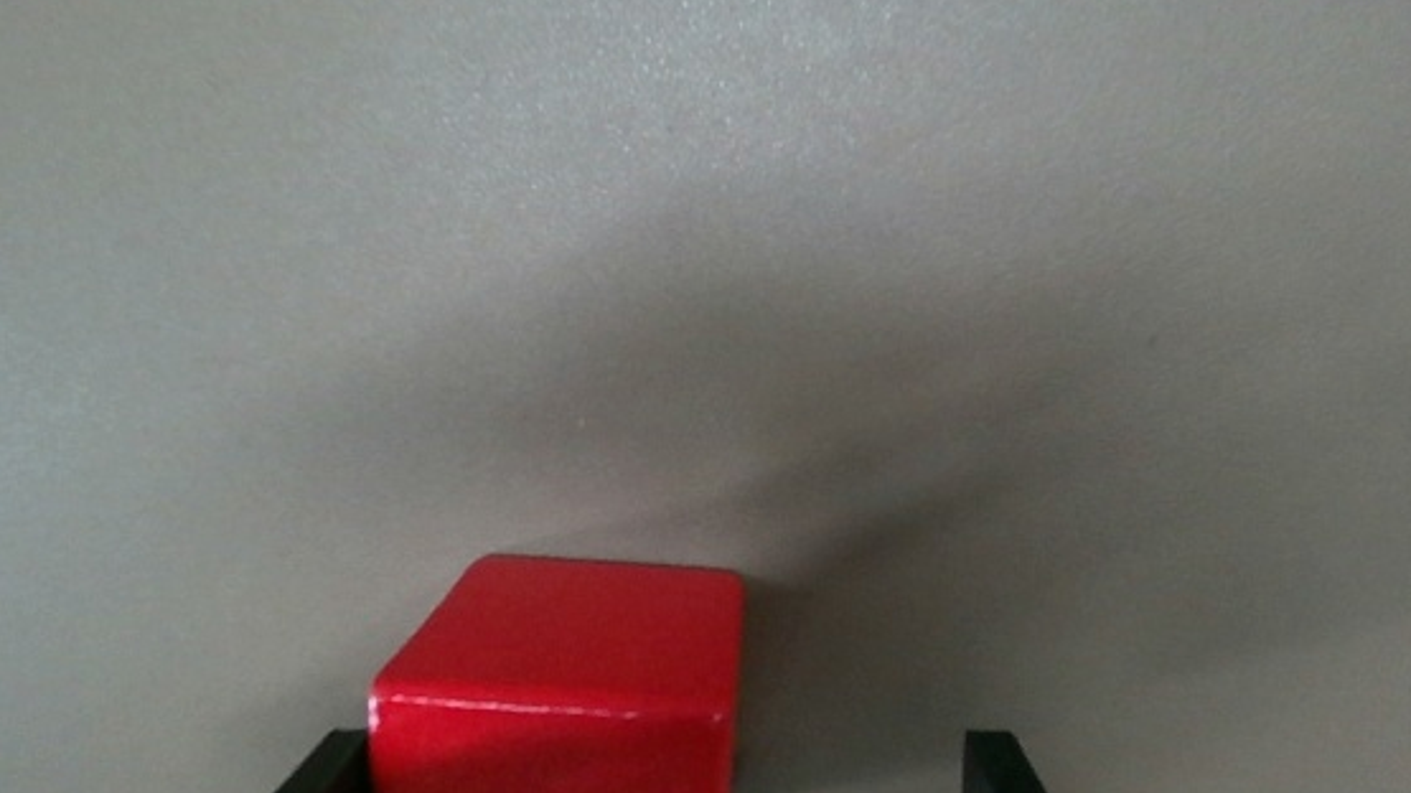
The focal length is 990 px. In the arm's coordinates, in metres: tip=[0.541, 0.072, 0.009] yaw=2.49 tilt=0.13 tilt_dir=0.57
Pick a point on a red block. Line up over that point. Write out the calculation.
Red block: at (552, 725)
Where the gripper would land: (675, 754)
Error right in the picture ≈ -0.012 m
Error up in the picture ≈ 0.025 m
Picture right, in the arm's axes = (cos(yaw), sin(yaw)) = (cos(2.49), sin(2.49)) = (-0.795, 0.606)
Picture up, in the arm's axes = (-sin(yaw), cos(yaw)) = (-0.606, -0.795)
Move = error right × picture right + error up × picture up = -0.012 × (-0.795, 0.606) + 0.025 × (-0.606, -0.795) = (-0.006, -0.027) m
Goal = tip + move = (0.541, 0.072) + (-0.006, -0.027) = (0.535, 0.045) m
Length of the move = √((-0.006)² + (-0.027)²) = 0.028 m
Already lined up (within 0.02 m)? 0.028 ≥ 0.02, so no
